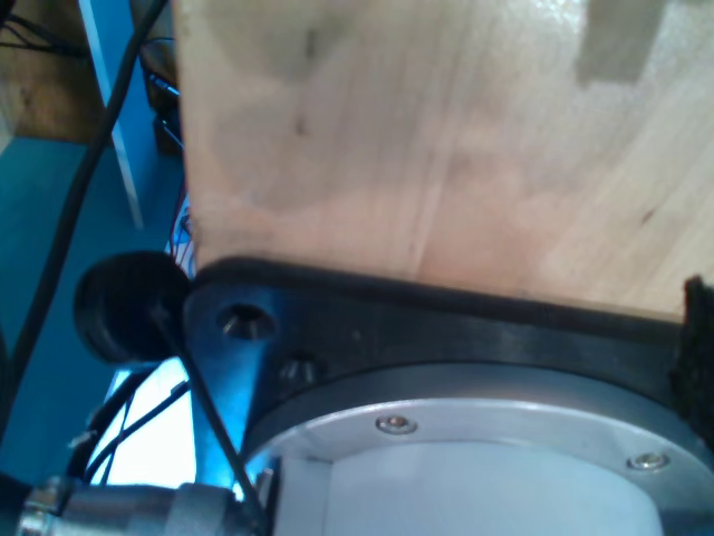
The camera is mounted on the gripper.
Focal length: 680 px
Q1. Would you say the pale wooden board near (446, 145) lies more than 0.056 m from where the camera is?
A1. Yes

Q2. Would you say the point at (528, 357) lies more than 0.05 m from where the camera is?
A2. Yes

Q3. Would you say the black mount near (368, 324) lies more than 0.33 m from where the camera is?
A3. No

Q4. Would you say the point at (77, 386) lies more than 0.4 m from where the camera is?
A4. Yes

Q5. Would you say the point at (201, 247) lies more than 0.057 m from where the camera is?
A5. Yes

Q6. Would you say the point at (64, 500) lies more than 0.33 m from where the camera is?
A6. No

